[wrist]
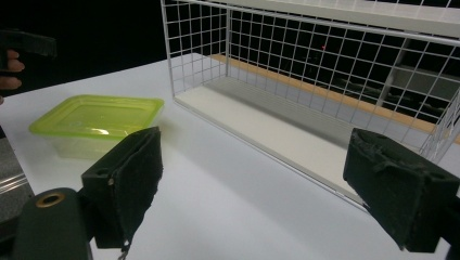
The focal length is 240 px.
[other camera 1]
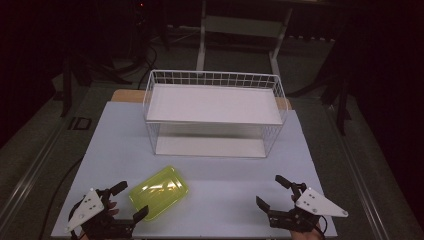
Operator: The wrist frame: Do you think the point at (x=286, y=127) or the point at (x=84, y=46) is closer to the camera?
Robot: The closer one is the point at (x=286, y=127).
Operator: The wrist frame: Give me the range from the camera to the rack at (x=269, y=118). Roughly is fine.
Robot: Its depth is about 403 mm.
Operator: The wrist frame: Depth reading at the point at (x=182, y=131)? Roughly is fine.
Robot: Around 390 mm.
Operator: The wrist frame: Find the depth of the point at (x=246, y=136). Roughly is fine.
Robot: Depth: 361 mm.
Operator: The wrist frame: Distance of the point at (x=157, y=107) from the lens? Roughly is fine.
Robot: Maybe 349 mm.
